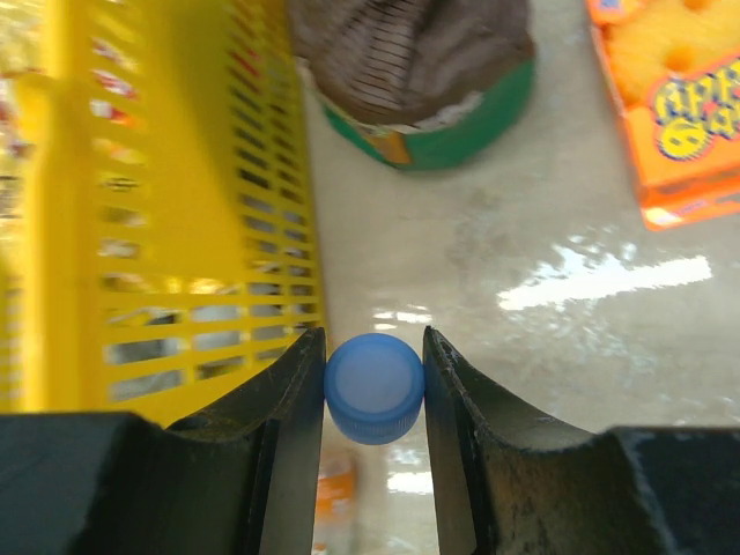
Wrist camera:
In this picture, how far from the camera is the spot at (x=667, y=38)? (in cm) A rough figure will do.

26 cm.

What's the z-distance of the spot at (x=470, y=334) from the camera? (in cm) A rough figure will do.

33 cm.

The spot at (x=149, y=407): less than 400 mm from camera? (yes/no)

Yes.

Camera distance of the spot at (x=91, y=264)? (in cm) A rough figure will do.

17 cm.

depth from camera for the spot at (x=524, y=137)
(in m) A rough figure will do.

0.33 m.

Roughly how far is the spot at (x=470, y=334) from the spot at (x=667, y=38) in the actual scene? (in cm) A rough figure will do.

22 cm.

